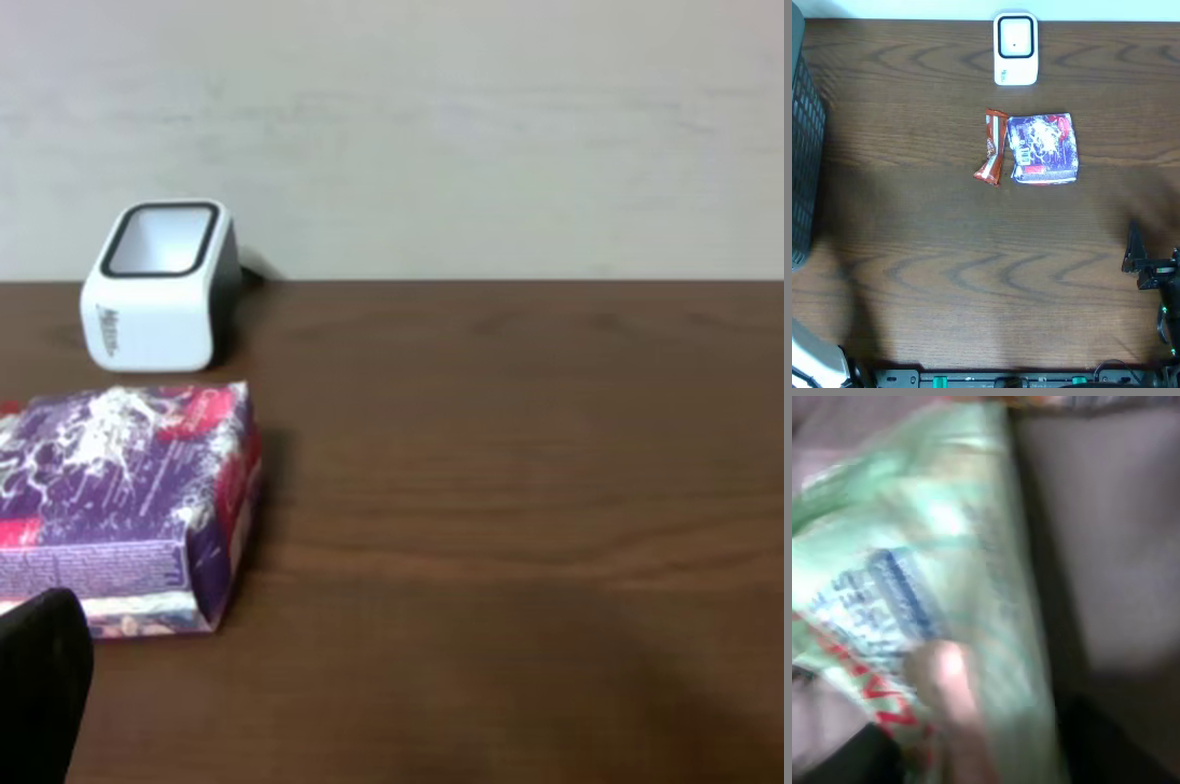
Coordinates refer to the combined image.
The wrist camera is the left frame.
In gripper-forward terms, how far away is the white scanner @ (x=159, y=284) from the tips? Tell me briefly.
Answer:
37.2 cm.
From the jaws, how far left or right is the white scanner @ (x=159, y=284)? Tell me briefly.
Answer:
Something like 17.7 cm to the left.
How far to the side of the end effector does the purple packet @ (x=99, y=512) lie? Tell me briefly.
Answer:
About 13.1 cm to the left.
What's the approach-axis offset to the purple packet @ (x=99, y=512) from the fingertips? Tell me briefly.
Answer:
Roughly 15.9 cm.
